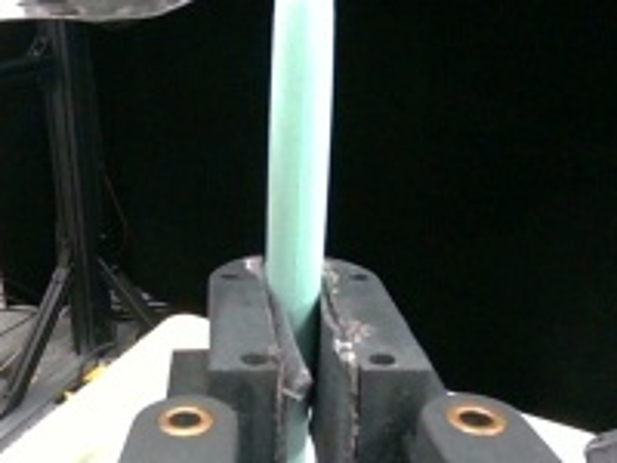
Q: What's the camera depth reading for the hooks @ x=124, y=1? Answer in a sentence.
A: Judging by eye, the hooks @ x=124, y=1 are 7.8 centimeters from the camera.
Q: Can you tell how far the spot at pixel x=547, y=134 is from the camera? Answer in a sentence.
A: From the lens, the spot at pixel x=547, y=134 is about 117.9 centimeters away.
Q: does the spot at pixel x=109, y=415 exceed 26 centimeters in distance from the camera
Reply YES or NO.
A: YES.
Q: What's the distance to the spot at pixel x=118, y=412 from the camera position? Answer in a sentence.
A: The spot at pixel x=118, y=412 lies at roughly 62.6 centimeters from the camera.
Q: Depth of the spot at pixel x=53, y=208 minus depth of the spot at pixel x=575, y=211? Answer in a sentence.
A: Along the optical axis, the spot at pixel x=53, y=208 is offset behind the spot at pixel x=575, y=211 by 40.0 centimeters.
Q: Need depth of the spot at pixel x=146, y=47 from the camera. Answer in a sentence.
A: The depth of the spot at pixel x=146, y=47 is 142.1 centimeters.
